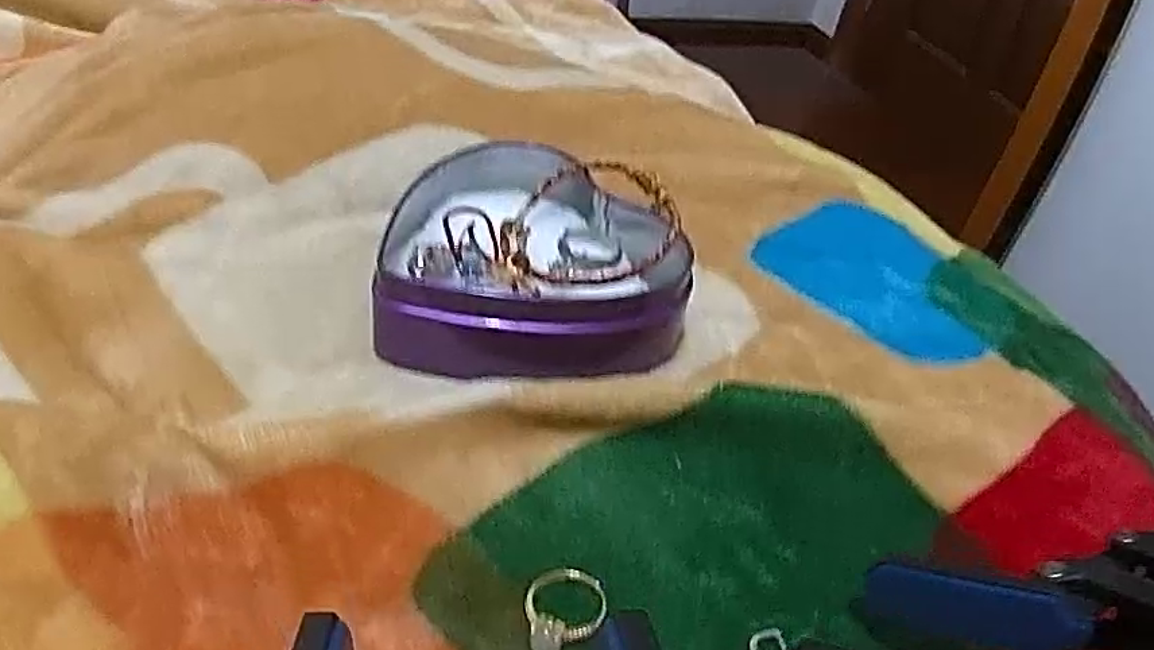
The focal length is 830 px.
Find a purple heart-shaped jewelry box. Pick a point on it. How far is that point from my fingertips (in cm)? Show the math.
Where the fingertips would meet: at (478, 645), depth: about 13.1 cm
Purple heart-shaped jewelry box: at (436, 316), depth: about 23.9 cm
Forward = object depth - fingertip depth = 23.9 - 13.1 = 10.8 cm
Right of the fingertips: about -1.2 cm
Down from the fingertips: about -6.7 cm
Distance = sqrt(forward^2 + right^2 + down^2) = sqrt(10.8^2 + (-1.2)^2 + (-6.7)^2) = 12.8 cm
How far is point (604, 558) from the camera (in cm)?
20.6
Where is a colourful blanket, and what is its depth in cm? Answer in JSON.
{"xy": [31, 414], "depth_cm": 18.0}
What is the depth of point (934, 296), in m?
0.305
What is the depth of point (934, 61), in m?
1.681
